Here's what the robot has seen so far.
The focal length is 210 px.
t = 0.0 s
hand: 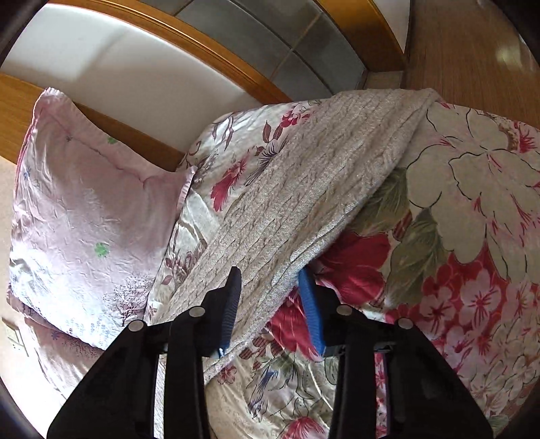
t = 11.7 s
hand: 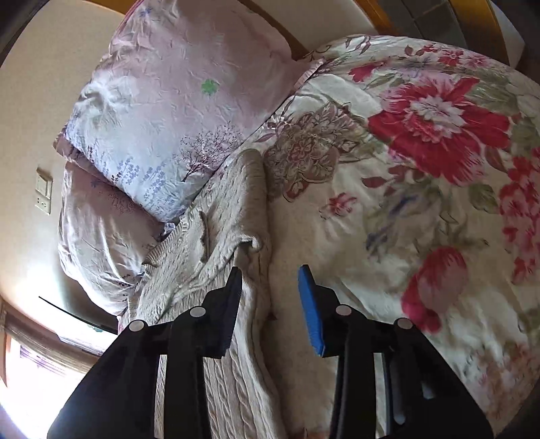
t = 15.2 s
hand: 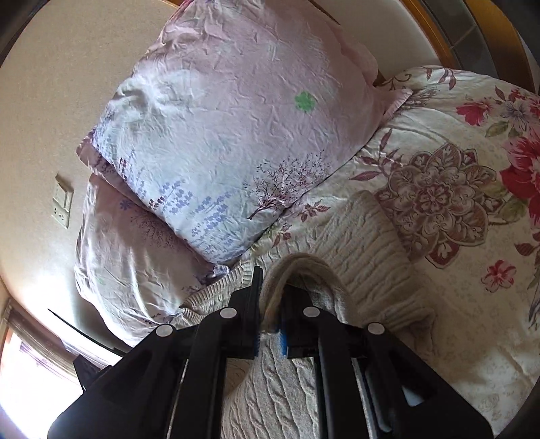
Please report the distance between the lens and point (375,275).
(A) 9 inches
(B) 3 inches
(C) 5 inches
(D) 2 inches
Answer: (C) 5 inches
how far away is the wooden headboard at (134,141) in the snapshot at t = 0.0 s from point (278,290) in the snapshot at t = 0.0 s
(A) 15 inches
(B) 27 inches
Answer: (A) 15 inches
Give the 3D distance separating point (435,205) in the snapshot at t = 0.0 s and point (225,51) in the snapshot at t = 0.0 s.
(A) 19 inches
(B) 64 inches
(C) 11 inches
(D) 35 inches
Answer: (A) 19 inches
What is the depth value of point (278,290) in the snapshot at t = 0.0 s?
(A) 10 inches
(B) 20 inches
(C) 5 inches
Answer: (C) 5 inches
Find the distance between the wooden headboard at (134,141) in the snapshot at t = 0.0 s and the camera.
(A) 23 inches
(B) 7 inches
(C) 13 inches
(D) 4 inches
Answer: (C) 13 inches
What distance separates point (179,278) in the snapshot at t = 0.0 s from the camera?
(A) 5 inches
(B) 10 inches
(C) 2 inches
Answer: (B) 10 inches
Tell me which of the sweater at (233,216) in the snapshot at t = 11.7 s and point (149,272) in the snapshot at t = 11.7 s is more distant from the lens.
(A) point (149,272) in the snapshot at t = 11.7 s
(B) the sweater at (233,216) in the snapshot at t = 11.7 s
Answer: (A) point (149,272) in the snapshot at t = 11.7 s
